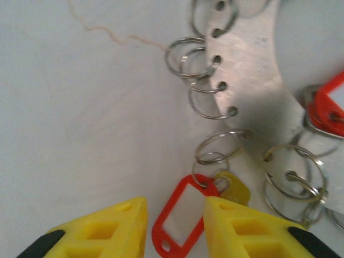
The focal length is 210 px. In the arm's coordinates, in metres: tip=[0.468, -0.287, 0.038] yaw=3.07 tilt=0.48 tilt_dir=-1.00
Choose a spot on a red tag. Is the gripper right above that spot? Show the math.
Red tag: pixel (180, 219)
Where the gripper would land: (183, 197)
Gap right in the image ≈ -0.002 m
Gap up in the image ≈ -0.012 m
Image right, in the arm's axes = (cos(yaw), sin(yaw)) = (cos(3.07), sin(3.07)) = (-0.997, 0.072)
Image up, in the arm's axes = (-sin(yaw), cos(yaw)) = (-0.072, -0.997)
Move = gap right × image right + gap up × image up = -0.002 × (-0.997, 0.072) + (-0.012) × (-0.072, -0.997) = (0.003, 0.012) m
Target = tip + move = (0.468, -0.287) + (0.003, 0.012) = (0.471, -0.275) m
Length of the move = √(0.003² + 0.012²) = 0.012 m
Lined up (within 0.02 m)? 0.012 < 0.02, so yes
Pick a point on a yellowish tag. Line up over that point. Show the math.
Yellowish tag: pixel (235, 186)
Where the gripper would land: (183, 197)
Gap right in the image ≈ 0.025 m
Gap up in the image ≈ 0.008 m
Image right, in the arm's axes = (cos(yaw), sin(yaw)) = (cos(3.07), sin(3.07)) = (-0.997, 0.072)
Image up, in the arm's axes = (-sin(yaw), cos(yaw)) = (-0.072, -0.997)
Move = gap right × image right + gap up × image up = 0.025 × (-0.997, 0.072) + 0.008 × (-0.072, -0.997) = (-0.026, -0.006) m
Target = tip + move = (0.468, -0.287) + (-0.026, -0.006) = (0.442, -0.293) m
Length of the move = √((-0.026)² + (-0.006)²) = 0.027 m
Already lined up (within 0.02 m)? 0.027 ≥ 0.02, so no
